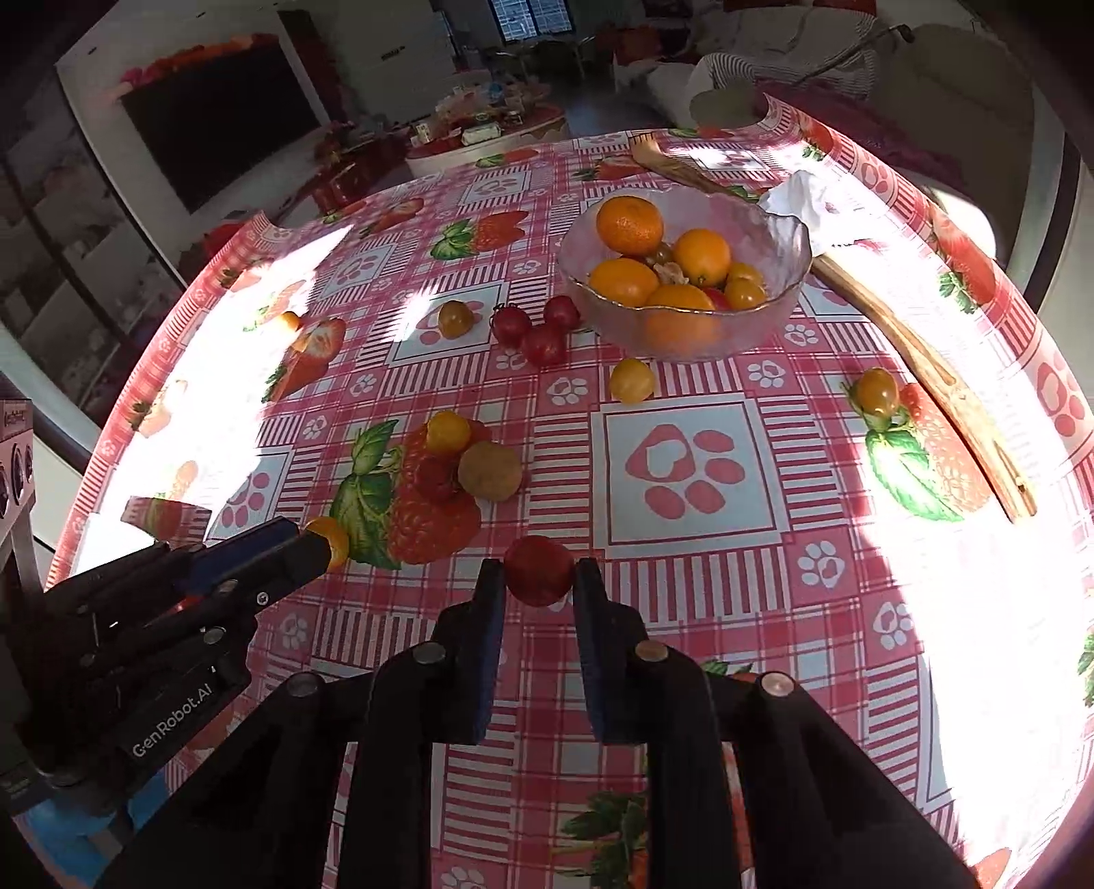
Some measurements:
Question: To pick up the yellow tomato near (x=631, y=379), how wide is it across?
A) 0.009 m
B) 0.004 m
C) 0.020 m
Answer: C

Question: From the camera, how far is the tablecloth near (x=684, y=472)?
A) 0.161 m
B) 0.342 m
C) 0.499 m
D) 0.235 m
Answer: A

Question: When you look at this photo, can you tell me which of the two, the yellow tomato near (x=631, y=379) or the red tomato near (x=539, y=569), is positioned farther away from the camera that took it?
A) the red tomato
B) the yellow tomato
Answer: B

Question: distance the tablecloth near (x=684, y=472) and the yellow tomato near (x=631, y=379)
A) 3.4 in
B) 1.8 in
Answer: B

